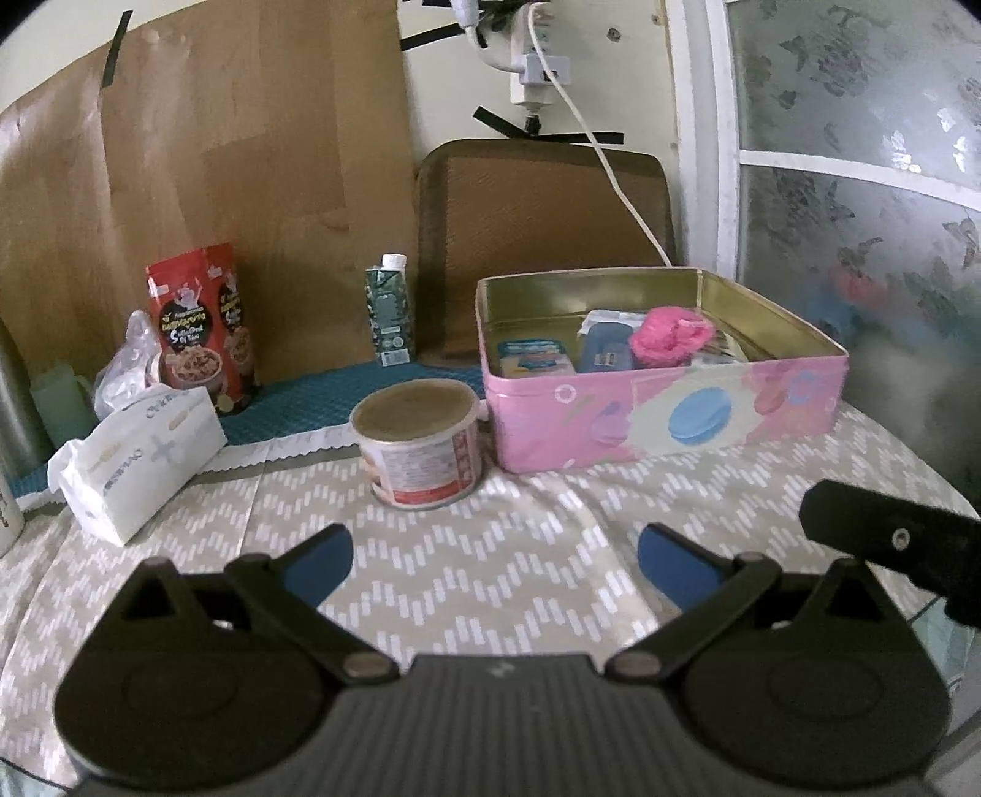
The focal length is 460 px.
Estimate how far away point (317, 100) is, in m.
0.40
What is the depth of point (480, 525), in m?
0.26
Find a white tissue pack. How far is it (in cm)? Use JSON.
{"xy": [138, 457], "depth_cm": 25.7}
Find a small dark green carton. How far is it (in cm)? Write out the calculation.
Position in the image: (390, 313)
Endpoints: (368, 312), (410, 308)
Apparent size = sqrt((410 - 368)^2 + (312 - 308)^2) = 42 px
Real size ≈ 4.7 cm
Depth = focal length * real size / apparent size = 460 * 4.7 / 42 = 51.5 cm
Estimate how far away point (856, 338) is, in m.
0.42
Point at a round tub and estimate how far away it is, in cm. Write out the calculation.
Position in the image: (420, 451)
Endpoints: (365, 462), (478, 426)
Apparent size = sqrt((478 - 365)^2 + (462 - 426)^2) = 119 px
Real size ≈ 7.2 cm
Depth = focal length * real size / apparent size = 460 * 7.2 / 119 = 27.8 cm
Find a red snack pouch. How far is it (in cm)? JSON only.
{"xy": [200, 335], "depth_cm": 38.6}
